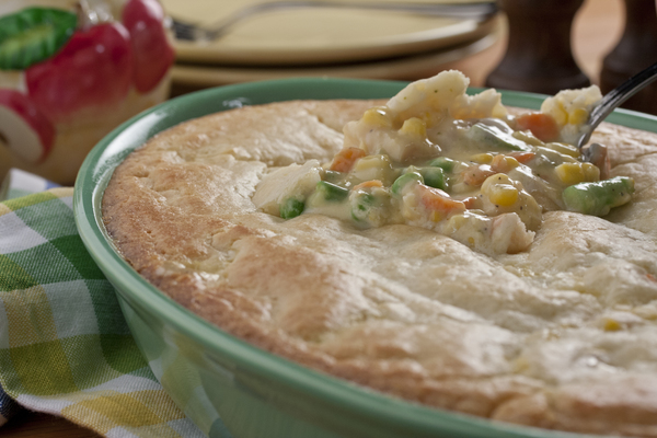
From the lens, the white plate @ (343, 70) is about twenty-three inches away.
